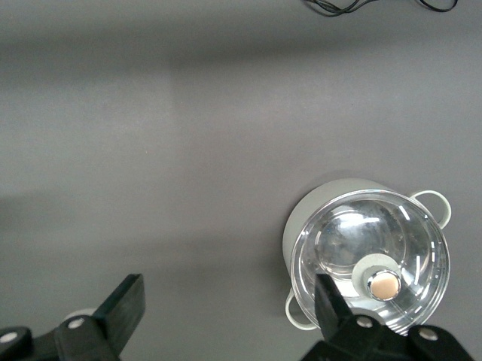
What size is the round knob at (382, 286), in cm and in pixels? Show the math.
Actual size ≈ 4.2 cm
Endpoints: (373, 296), (395, 273)
Size in pixels = √((395 - 373)² + (296 - 273)²) = 32 px
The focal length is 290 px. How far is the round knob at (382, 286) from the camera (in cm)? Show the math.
Distance from the camera = focal length · actual size / size in pixels = 290 · 4.2 / 32 = 38.1 cm
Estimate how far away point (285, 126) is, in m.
0.555
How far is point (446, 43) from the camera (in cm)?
52.7
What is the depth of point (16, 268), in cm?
60.5
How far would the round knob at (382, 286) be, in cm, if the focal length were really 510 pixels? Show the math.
Distance from the camera = focal length · actual size / size in pixels = 510 · 4.2 / 32 = 66.9 cm
